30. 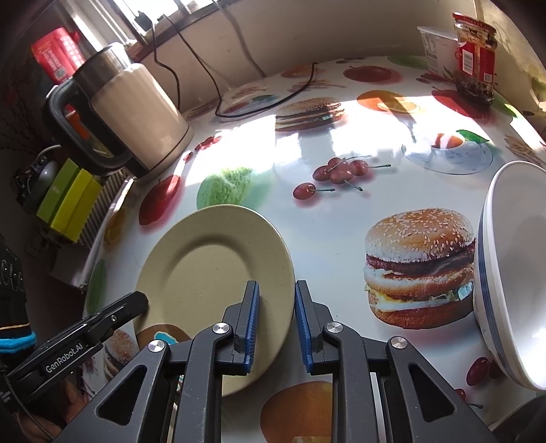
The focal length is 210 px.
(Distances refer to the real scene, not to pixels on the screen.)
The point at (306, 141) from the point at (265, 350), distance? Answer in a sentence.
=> I'd say 19.0 centimeters.
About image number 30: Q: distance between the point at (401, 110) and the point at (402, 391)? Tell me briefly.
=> Looks like 25.8 centimeters.
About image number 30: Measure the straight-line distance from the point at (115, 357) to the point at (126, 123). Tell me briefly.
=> roughly 30.4 centimeters
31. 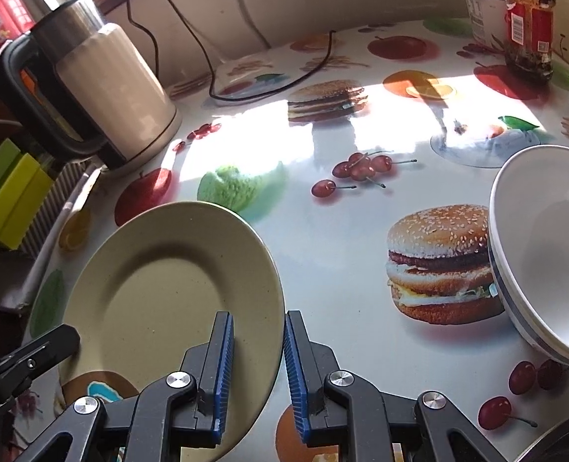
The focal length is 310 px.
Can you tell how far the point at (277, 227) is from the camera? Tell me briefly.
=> Roughly 22.6 centimeters.
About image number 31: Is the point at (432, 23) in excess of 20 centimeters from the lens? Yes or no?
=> yes
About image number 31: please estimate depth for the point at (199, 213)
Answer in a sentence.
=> That's 15.5 centimeters.
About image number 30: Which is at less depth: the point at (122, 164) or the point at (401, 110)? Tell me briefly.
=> Going with the point at (401, 110).
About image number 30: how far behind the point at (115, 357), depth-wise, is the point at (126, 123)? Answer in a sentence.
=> My estimate is 6.9 centimeters.
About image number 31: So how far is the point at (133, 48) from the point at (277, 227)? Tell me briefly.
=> About 29.9 centimeters, straight-line.
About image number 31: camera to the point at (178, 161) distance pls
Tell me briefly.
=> Looks like 32.3 centimeters.
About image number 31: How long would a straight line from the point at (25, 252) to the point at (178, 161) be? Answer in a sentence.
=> That's roughly 27.5 centimeters.
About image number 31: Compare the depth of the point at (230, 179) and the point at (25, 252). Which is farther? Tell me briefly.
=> Looks like the point at (25, 252).
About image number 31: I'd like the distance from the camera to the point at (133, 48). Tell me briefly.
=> Close to 29.8 centimeters.
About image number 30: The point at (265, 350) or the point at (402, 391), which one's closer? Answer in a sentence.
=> The point at (402, 391) is closest.
